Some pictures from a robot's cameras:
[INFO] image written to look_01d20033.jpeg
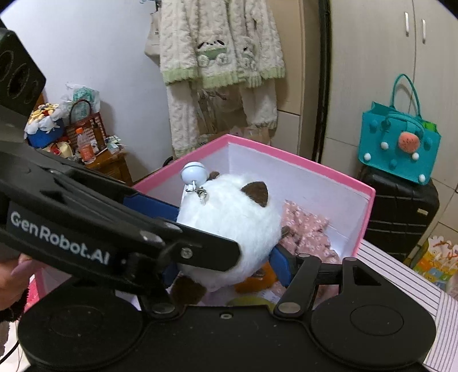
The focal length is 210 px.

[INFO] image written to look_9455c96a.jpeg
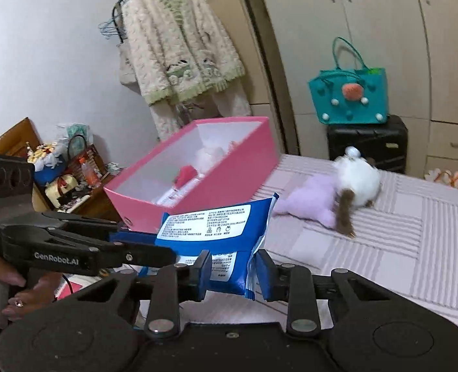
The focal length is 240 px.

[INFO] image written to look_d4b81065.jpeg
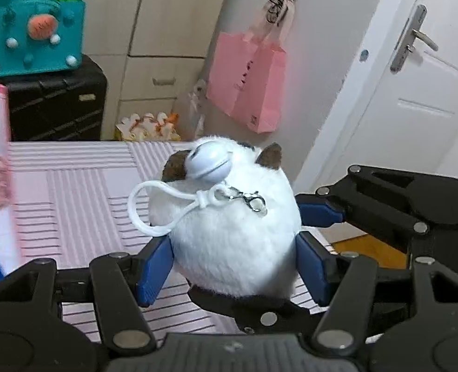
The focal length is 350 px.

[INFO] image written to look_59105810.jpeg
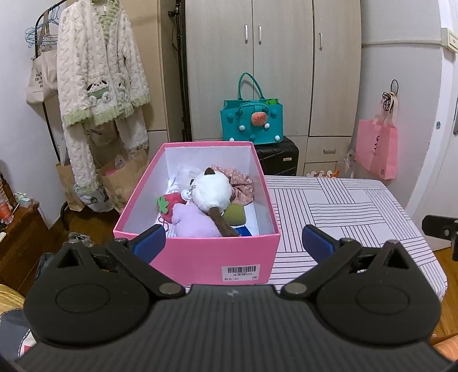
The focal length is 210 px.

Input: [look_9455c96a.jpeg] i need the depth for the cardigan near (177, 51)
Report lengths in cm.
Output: Roughly 98.3cm.
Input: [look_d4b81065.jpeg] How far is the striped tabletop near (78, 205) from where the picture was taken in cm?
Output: Roughly 38.5cm.
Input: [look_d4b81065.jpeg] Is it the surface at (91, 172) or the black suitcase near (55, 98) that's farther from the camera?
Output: The black suitcase near (55, 98).
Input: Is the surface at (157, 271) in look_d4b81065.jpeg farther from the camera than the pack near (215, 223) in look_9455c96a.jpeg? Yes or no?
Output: No.
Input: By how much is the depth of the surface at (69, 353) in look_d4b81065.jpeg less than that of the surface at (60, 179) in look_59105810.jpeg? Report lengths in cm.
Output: 102.6cm.
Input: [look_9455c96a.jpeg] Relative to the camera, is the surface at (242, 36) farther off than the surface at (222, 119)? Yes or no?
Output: Yes.
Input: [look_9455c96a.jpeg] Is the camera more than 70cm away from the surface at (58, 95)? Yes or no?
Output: Yes.
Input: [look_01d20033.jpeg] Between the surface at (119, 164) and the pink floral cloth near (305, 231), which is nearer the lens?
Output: The pink floral cloth near (305, 231).
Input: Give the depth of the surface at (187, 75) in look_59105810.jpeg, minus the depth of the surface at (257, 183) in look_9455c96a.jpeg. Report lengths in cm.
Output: 57.9cm.
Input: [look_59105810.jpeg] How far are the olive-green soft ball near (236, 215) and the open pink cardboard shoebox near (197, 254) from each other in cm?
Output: Roughly 15.3cm.
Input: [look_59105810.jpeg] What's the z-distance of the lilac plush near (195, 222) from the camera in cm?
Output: Roughly 32.8cm.
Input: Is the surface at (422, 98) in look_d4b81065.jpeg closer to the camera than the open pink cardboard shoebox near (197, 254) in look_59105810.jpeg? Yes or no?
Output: No.
